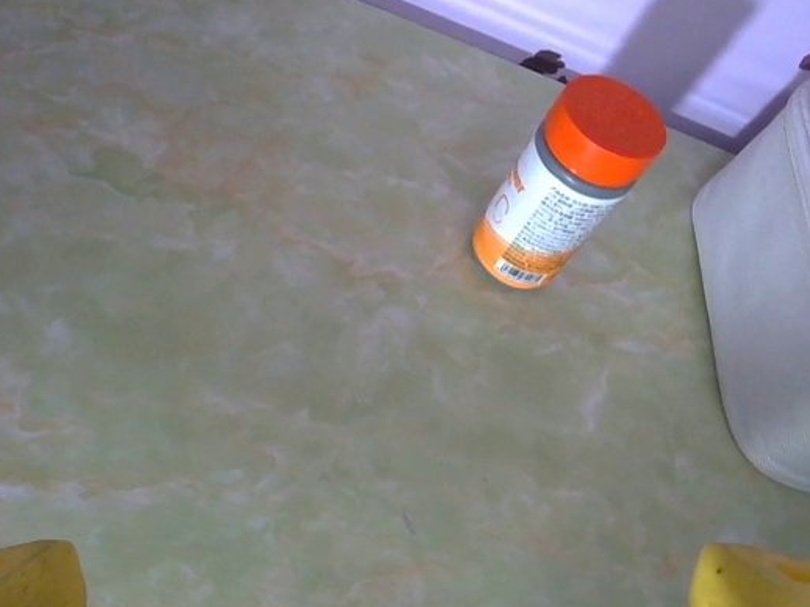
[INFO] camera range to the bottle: 10 inches.
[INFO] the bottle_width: 2 inches.
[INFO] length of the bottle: 4 inches.
